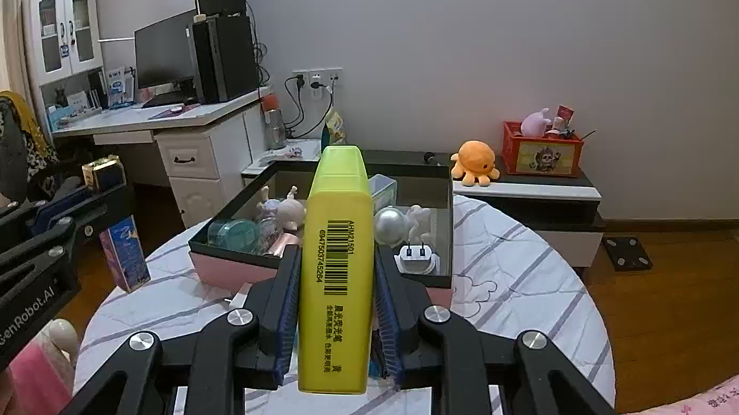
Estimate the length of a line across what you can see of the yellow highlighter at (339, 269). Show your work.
Physical size ≈ 2.3 cm
Opposite edges: (301, 268), (372, 271)
Size in the image = √((372 − 301)² + (271 − 268)²) = 71 px
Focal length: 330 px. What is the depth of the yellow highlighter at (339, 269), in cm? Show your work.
Distance from the camera = focal length × physical size ÷ size in the image = 330 × 2.3 ÷ 71 = 10.7 cm
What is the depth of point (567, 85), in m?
1.123
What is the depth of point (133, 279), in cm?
15.7
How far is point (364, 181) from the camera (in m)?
0.127
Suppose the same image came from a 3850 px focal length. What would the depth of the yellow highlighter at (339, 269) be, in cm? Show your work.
Distance from the camera = focal length × physical size ÷ size in the image = 3850 × 2.3 ÷ 71 = 124.7 cm
